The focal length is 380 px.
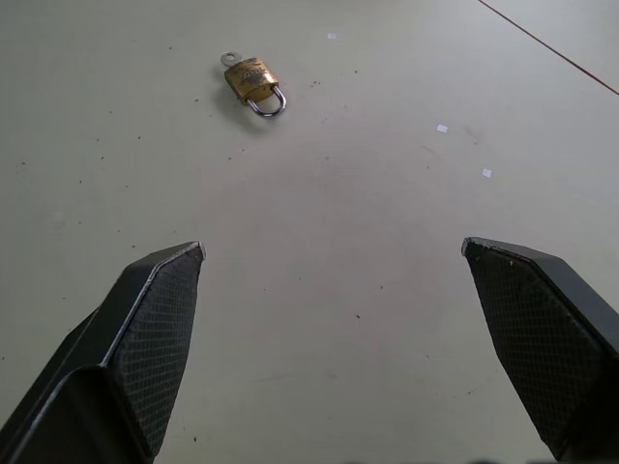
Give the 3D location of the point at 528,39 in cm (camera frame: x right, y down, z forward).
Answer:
(15.2, -13.1, 25.5)

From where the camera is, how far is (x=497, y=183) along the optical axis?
205mm

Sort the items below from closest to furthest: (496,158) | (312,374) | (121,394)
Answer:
(121,394), (312,374), (496,158)

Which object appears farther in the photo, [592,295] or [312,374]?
[312,374]

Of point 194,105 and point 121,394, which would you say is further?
point 194,105

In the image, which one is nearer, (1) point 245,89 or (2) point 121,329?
(2) point 121,329

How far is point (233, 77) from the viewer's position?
224 mm

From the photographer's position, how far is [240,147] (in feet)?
0.708

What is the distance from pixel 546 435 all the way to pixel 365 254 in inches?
4.44

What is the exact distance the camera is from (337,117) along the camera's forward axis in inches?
8.90

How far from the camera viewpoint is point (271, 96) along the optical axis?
0.230m

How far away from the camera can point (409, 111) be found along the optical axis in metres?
0.228

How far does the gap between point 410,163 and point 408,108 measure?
41 mm

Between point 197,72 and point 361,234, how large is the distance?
0.150 meters

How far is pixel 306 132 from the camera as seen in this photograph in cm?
22.0

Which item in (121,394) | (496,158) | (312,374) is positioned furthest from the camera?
(496,158)

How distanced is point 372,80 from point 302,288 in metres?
0.147

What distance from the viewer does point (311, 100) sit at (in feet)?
0.758

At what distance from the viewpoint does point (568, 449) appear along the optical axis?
2.55 inches

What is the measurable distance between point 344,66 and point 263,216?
12.1cm

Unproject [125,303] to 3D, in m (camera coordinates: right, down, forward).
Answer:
(-0.031, 0.012, 0.065)

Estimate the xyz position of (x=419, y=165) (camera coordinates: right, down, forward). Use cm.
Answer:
(6.3, -3.7, 21.0)

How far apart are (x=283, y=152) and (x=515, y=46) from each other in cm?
17.6
